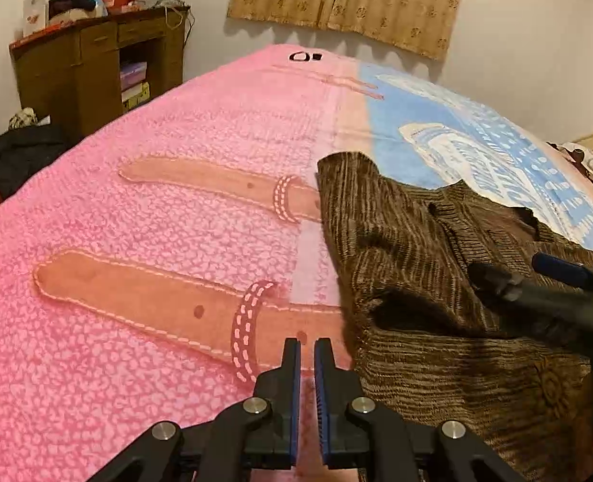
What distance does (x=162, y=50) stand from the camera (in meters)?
1.46

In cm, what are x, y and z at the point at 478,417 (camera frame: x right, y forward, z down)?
(10.3, 12.0, 9.6)

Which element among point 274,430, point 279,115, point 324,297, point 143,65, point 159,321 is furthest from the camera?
point 143,65

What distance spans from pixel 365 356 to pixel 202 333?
0.275 feet

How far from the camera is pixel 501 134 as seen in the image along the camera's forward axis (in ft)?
2.20

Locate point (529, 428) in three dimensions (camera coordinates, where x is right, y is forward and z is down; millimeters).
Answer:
(146, 110, 112)

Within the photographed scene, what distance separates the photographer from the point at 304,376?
0.424 feet

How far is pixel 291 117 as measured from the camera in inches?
13.71

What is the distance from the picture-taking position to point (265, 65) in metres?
0.63

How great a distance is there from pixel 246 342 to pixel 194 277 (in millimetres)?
48

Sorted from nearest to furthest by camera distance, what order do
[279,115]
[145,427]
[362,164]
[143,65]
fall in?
[145,427], [362,164], [279,115], [143,65]

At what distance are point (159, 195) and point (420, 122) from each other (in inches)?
18.86

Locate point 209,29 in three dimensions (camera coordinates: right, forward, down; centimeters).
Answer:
(-62.8, 166.7, -155.3)

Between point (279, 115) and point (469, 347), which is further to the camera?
point (279, 115)

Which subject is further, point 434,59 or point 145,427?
point 434,59

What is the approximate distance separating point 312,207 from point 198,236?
0.09m

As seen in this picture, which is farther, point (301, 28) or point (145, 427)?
point (301, 28)

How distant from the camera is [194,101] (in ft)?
1.18

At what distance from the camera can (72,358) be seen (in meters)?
0.11

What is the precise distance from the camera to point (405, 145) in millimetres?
370

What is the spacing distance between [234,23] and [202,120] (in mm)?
1969

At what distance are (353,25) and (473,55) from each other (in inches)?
34.17

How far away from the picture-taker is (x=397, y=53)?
166.4 cm
